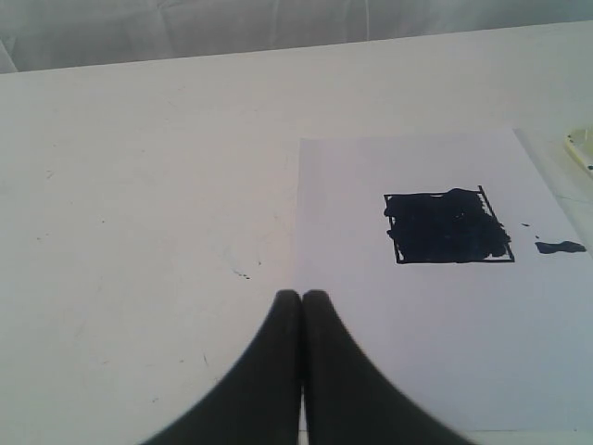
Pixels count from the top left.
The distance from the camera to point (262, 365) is 8.1 centimetres.
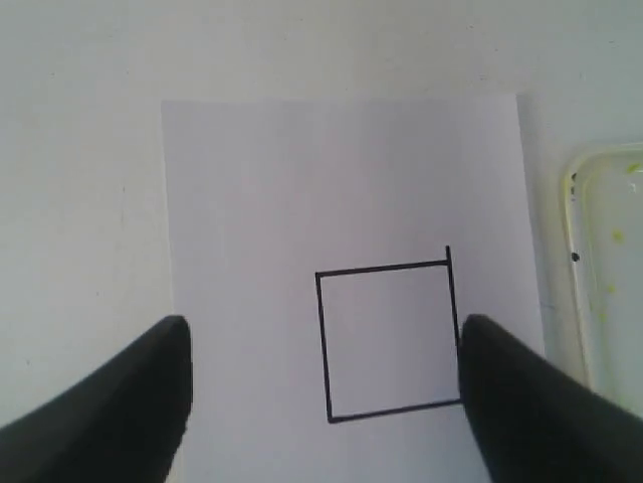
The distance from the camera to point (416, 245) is 30.2 centimetres.
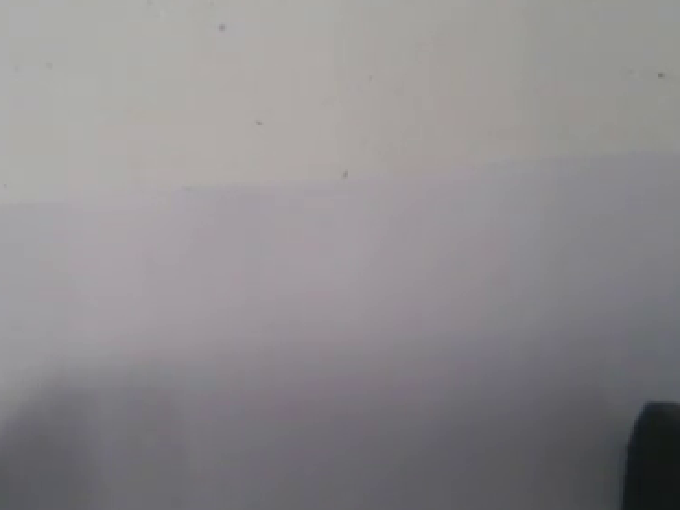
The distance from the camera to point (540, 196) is 13.4 centimetres.
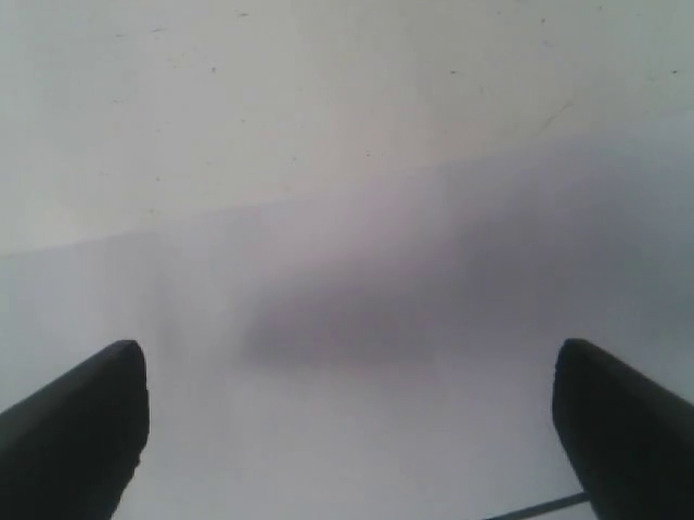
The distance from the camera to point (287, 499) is 15.1 centimetres.
